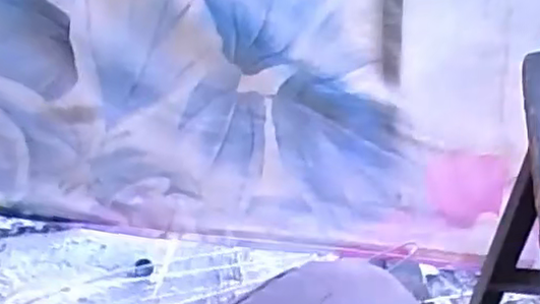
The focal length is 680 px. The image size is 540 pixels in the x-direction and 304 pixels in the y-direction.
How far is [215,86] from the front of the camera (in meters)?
0.920

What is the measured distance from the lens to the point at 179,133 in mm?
953

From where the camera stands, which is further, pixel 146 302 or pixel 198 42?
pixel 146 302

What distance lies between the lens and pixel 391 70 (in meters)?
0.901

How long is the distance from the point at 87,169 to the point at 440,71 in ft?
1.626

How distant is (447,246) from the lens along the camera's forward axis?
97.6 centimetres

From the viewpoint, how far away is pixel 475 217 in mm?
975

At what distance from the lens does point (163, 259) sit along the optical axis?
1.049 m

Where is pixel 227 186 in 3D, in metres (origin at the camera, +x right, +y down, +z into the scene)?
(-0.060, 0.050, 0.997)

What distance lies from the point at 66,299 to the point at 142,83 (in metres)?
0.359

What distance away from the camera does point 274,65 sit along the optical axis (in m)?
0.904

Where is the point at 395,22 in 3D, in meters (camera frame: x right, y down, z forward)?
(0.160, -0.165, 0.863)

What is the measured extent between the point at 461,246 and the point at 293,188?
0.260m

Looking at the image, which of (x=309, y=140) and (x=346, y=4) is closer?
(x=346, y=4)

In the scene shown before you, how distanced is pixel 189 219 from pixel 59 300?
229 millimetres

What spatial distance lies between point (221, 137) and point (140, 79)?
134 millimetres

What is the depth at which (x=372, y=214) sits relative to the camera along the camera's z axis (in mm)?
994

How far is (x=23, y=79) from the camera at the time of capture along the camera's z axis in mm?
882

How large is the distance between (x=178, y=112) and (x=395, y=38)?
30.4 cm

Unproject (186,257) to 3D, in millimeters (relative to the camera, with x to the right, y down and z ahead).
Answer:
(-123, 159, 1043)
